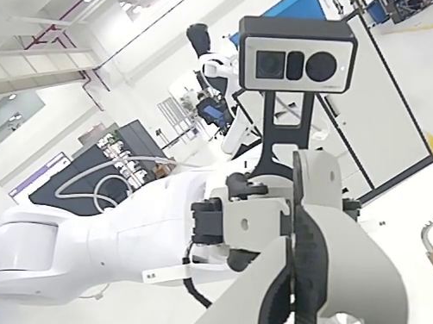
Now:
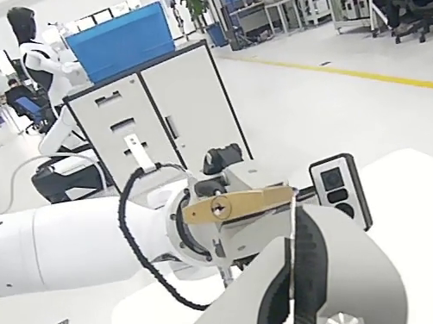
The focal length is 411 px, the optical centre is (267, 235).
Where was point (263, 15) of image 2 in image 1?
out of view
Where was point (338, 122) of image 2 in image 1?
out of view
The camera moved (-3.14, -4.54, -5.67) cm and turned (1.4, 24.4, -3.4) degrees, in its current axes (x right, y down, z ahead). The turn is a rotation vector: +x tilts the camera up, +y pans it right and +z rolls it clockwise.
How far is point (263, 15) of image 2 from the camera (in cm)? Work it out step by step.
Same point in image 1: out of view, so can't triangulate
Depth: about 613.5 cm
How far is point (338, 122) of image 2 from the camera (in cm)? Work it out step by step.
Same point in image 1: out of view, so can't triangulate
Depth: about 300.6 cm
